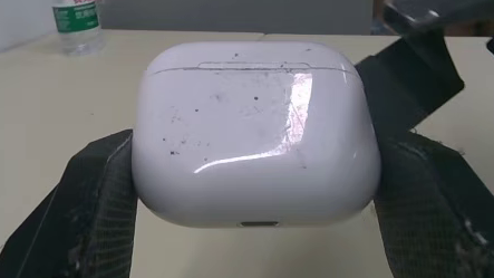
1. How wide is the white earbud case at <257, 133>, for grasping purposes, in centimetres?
about 4.8 centimetres
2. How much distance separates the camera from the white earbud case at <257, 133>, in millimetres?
about 83 millimetres
